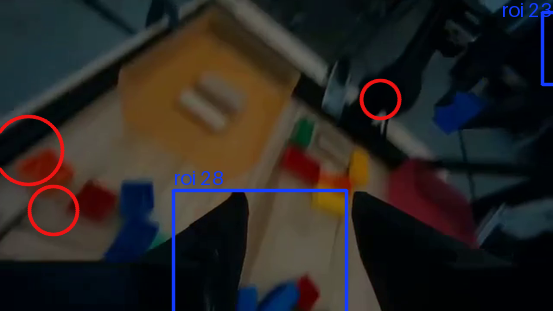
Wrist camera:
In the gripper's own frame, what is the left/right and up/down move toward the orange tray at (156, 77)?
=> 189 millimeters to the left, then 27 millimeters up
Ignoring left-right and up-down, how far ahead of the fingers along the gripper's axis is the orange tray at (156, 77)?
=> 323 millimeters
